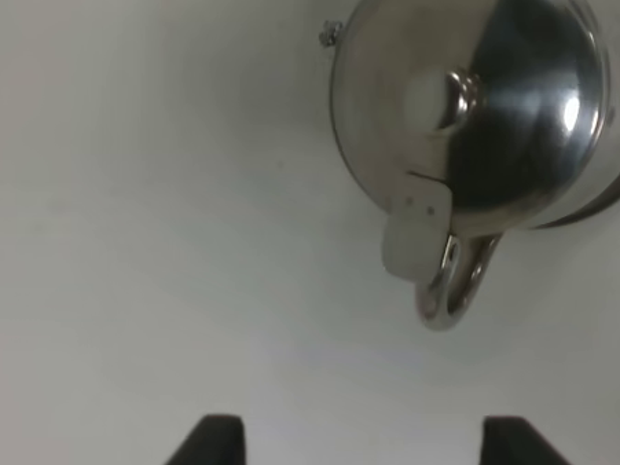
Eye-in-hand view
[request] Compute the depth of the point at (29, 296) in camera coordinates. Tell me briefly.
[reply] 0.444 meters.
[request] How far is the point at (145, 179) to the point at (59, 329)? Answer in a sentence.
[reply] That's roughly 0.101 meters.
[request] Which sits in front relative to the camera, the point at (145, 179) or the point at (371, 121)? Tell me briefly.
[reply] Closer: the point at (371, 121)
